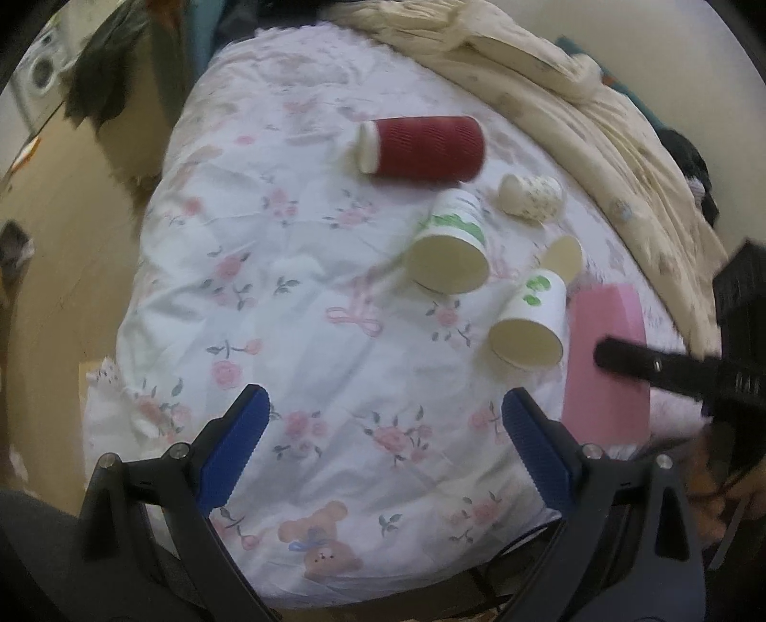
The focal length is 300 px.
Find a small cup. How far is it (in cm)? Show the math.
Location: (445, 260)
Opposite edges: (423, 227), (487, 260)
Apparent size = sqrt((487 - 423)**2 + (260 - 227)**2) = 72 px
Physical size ~ 5.6 cm
Depth = focal length * physical size / apparent size = 300 * 5.6 / 72 = 23.3 cm
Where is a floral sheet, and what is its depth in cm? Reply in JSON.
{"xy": [384, 478], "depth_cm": 18.6}
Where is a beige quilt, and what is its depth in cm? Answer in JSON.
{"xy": [554, 95], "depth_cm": 43.4}
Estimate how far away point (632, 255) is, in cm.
39.3
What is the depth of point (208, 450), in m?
0.066
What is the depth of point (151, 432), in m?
0.137
